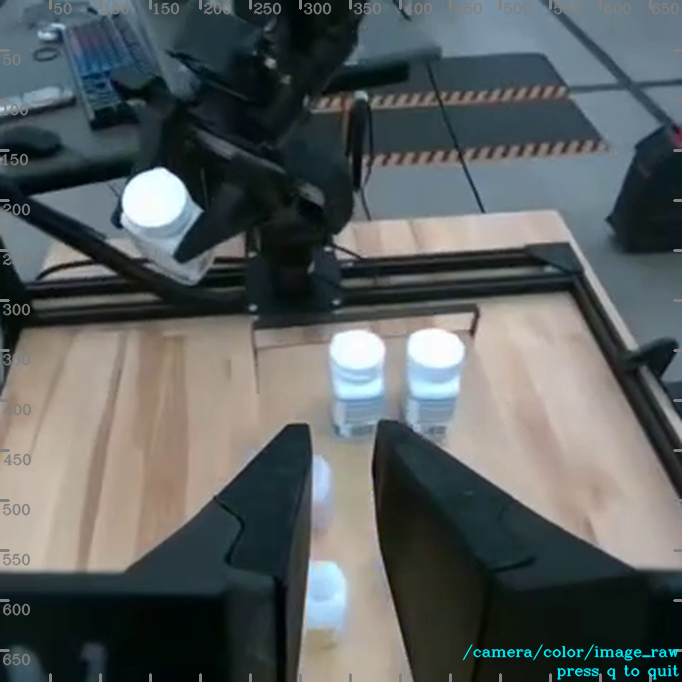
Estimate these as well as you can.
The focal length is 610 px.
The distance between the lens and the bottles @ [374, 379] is 0.454 metres.
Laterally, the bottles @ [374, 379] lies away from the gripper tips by 0.051 metres right.
